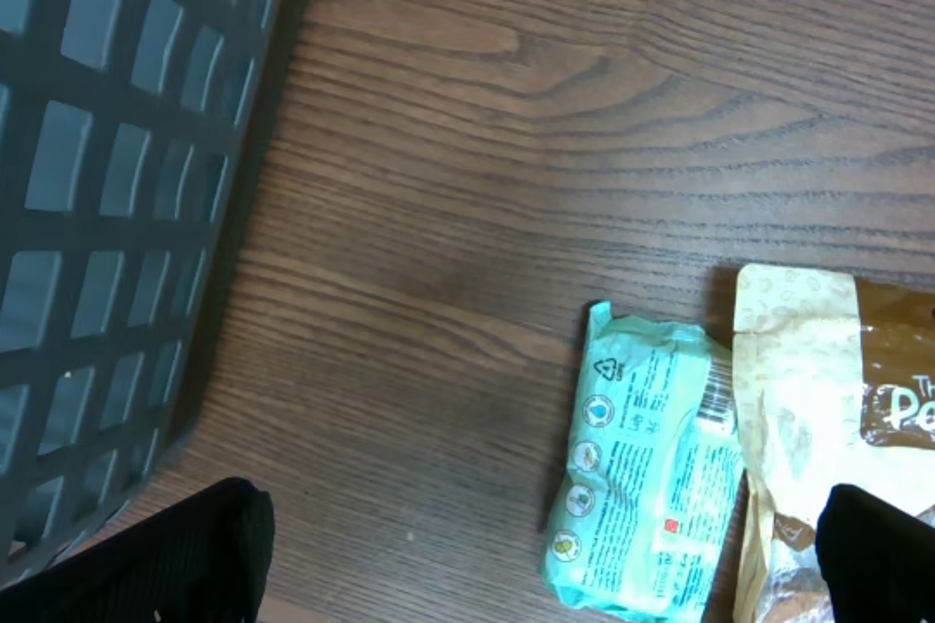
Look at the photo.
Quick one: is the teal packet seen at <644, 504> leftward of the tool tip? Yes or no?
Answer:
no
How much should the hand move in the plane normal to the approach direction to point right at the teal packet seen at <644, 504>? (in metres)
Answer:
0.044 metres to the right, 0.097 metres down
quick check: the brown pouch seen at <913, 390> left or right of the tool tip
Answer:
right
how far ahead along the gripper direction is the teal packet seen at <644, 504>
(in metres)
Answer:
approx. 0.099 metres
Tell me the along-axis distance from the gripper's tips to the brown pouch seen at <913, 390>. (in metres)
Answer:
approx. 0.095 metres
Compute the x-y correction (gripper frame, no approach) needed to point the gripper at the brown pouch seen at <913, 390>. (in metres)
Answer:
0.134 metres to the right, 0.039 metres down
